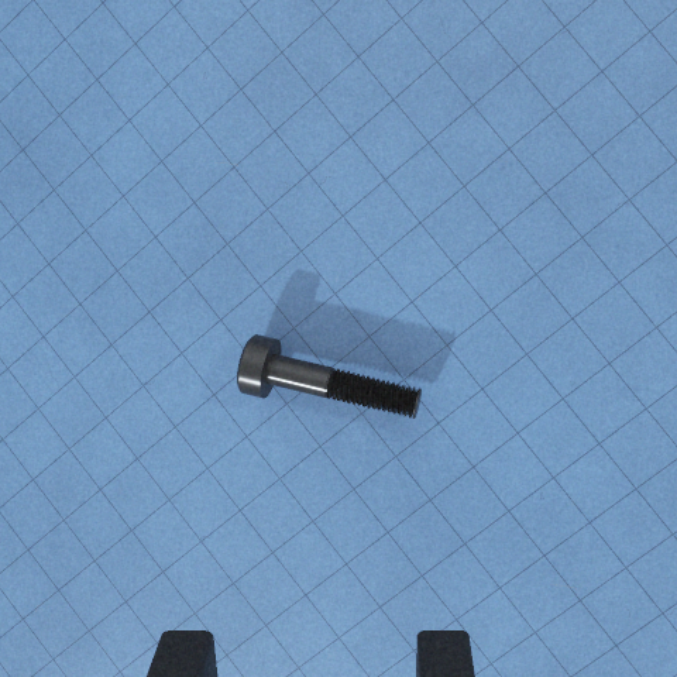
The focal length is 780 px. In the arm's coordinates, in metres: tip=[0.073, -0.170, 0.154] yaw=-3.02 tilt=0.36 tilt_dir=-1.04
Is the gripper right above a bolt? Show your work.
Bolt: at (318, 380)
Where the gripper would land: (412, 468)
Gap right in the picture: about -0.028 m
Gap up in the picture: about 0.030 m
Picture right, in the arm's axes = (cos(yaw), sin(yaw)) = (cos(-3.02), sin(-3.02)) = (-0.993, -0.121)
Picture up, in the arm's axes = (-sin(yaw), cos(yaw)) = (0.121, -0.993)
Move = gap right * picture right + gap up * picture up = -0.028 * (-0.993, -0.121) + 0.030 * (0.121, -0.993) = (0.031, -0.026) m
Target = tip + move = (0.073, -0.170) + (0.031, -0.026) = (0.104, -0.196) m
Distance to move = sqrt(0.031^2 + (-0.026)^2) = 0.040 m
Lined up (within 0.02 m)? 0.040 >= 0.02, so no
